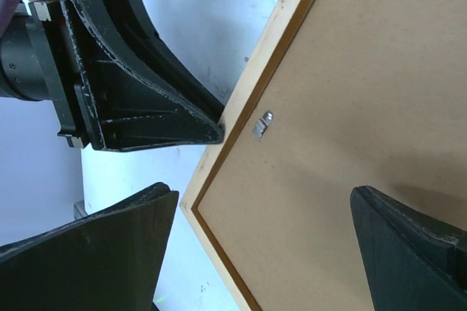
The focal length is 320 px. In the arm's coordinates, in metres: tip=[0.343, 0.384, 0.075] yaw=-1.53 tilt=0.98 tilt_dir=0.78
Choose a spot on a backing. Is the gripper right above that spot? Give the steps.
Backing: at (415, 85)
Where the gripper would land: (328, 168)
Error right in the picture ≈ 0.045 m
Error up in the picture ≈ 0.048 m
Picture right, in the arm's axes = (cos(yaw), sin(yaw)) = (cos(-1.53), sin(-1.53)) = (0.041, -0.999)
Picture up, in the arm's axes = (-sin(yaw), cos(yaw)) = (0.999, 0.041)
Move = error right × picture right + error up × picture up = 0.045 × (0.041, -0.999) + 0.048 × (0.999, 0.041) = (0.050, -0.043) m
Goal = tip + move = (0.343, 0.384) + (0.050, -0.043) = (0.393, 0.341) m
Distance to move = √(0.050² + (-0.043)²) = 0.066 m
Lined up (within 0.02 m)? 0.066 ≥ 0.02, so no
